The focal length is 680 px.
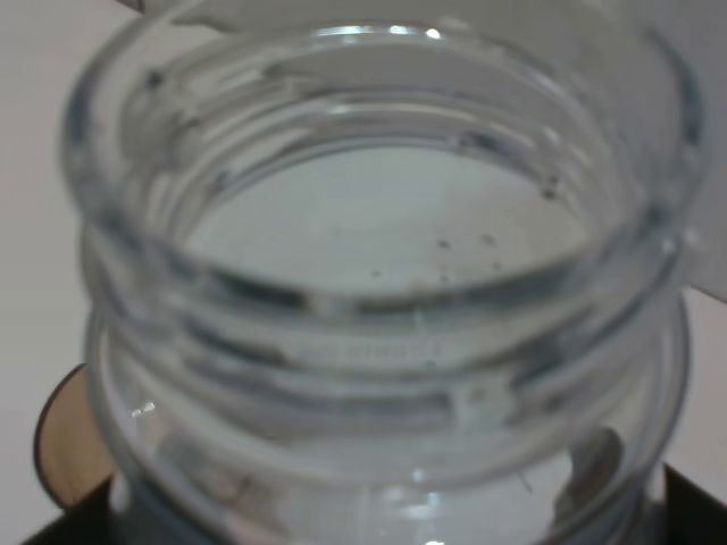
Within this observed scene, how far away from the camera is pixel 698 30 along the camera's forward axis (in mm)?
319

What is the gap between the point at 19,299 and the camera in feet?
1.251

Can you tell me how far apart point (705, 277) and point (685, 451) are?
111 millimetres

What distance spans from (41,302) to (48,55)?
239 mm

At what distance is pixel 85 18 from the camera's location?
546mm

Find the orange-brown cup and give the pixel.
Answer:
(63, 447)

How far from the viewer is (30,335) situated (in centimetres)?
36.4

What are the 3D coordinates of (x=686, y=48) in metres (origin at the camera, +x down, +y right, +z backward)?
(-0.108, 0.154, -0.327)

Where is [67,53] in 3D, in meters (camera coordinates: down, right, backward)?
(-0.167, -0.220, -0.517)

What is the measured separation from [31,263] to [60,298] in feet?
0.119

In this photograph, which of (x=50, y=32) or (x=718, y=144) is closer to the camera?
(x=718, y=144)

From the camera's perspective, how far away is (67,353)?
356mm

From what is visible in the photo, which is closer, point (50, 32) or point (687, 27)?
point (687, 27)

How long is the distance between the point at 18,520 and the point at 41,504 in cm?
1.0

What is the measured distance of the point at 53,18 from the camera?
0.547 meters

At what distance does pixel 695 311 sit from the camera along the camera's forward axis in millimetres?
382

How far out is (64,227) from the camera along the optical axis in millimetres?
419
